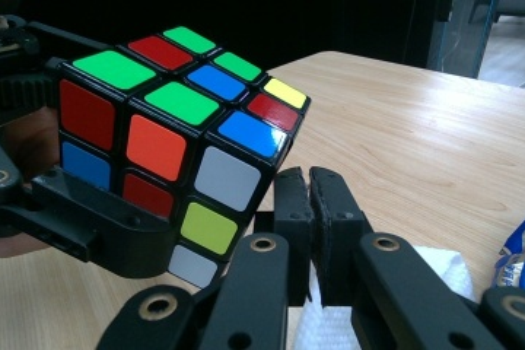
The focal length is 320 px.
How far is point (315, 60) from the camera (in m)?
0.582
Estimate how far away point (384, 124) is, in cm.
36.5
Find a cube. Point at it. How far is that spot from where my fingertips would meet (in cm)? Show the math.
Where the fingertips would meet: pixel (304, 193), depth: about 11.2 cm
Cube: pixel (180, 120), depth: about 8.4 cm
Forward = object depth - fingertip depth = 8.4 - 11.2 = -2.8 cm
Right of the fingertips: about -3.5 cm
Down from the fingertips: about -2.1 cm
Total distance = sqrt(forward^2 + right^2 + down^2) = sqrt((-2.8)^2 + (-3.5)^2 + (-2.1)^2) = 4.9 cm
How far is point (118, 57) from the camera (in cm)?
9.1
